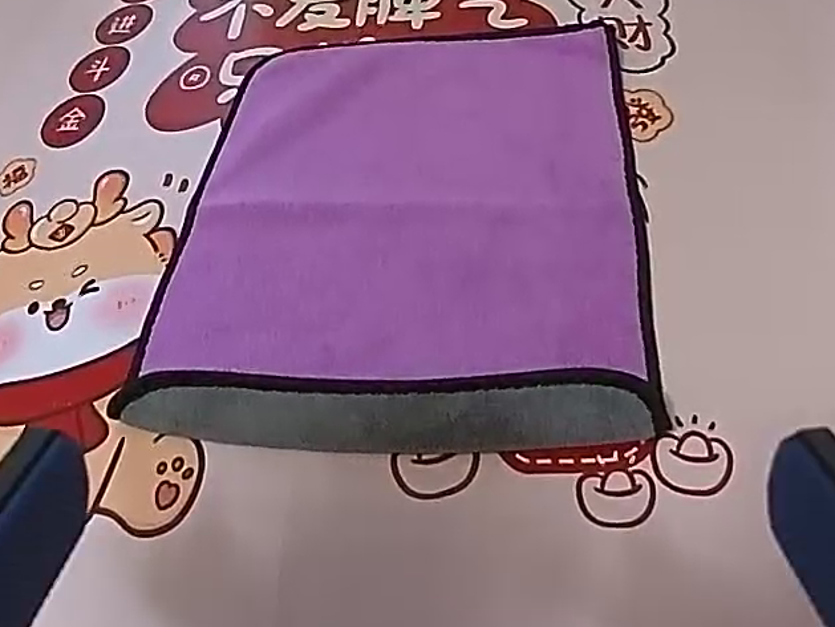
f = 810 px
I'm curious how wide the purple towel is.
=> Roughly 12 inches.
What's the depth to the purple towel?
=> Maybe 20 inches.
